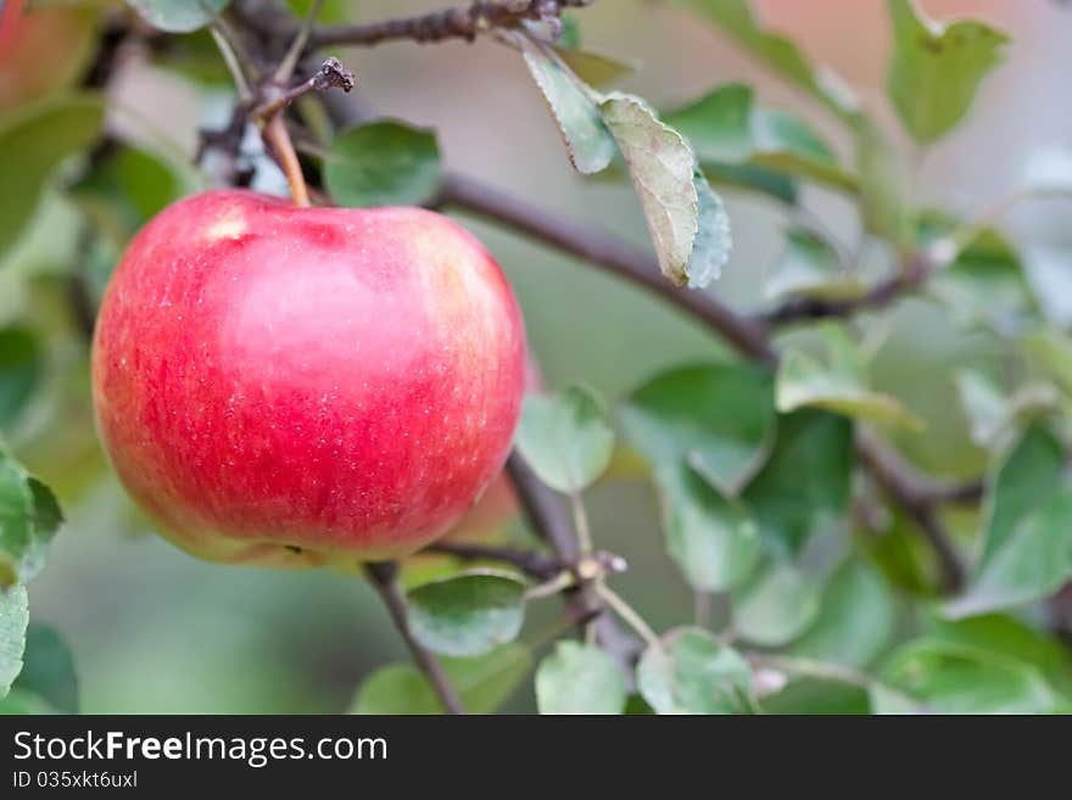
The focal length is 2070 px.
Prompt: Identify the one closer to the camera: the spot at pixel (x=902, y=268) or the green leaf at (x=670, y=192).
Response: the green leaf at (x=670, y=192)

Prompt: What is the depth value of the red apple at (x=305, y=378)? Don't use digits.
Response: thirty-seven centimetres

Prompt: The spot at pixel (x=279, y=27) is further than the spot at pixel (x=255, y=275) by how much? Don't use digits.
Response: nine centimetres

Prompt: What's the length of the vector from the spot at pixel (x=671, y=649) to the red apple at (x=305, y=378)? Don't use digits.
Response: eleven centimetres

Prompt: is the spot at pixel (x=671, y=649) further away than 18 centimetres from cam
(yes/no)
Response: yes

